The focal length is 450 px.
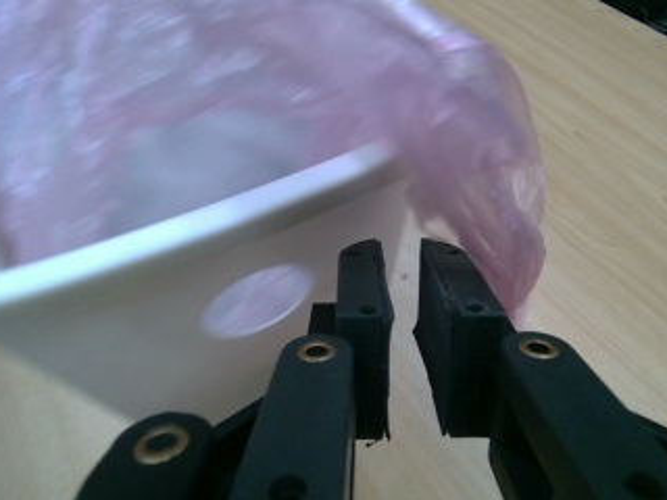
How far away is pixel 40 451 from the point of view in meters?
0.202

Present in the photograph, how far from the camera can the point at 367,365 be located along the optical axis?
0.075 m

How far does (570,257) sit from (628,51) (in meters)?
0.249

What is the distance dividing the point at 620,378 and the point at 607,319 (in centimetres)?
3.2

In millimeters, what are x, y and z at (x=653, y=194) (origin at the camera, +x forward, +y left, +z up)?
(282, -210, 36)

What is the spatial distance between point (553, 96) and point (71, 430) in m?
0.375

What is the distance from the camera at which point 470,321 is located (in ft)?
0.238

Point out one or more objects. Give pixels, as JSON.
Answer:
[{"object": "bin wall", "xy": [180, 290]}]

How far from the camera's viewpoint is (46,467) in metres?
0.197

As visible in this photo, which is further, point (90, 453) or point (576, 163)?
point (576, 163)

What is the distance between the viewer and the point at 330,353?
0.070 meters

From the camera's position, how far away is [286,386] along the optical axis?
63mm

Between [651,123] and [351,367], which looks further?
[651,123]

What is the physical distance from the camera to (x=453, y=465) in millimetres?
193

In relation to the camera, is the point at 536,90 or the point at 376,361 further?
the point at 536,90

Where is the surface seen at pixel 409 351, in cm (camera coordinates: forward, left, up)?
(22.4, -3.8, -5.1)

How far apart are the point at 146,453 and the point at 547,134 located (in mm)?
333

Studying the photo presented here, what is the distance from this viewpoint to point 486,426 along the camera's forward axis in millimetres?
76
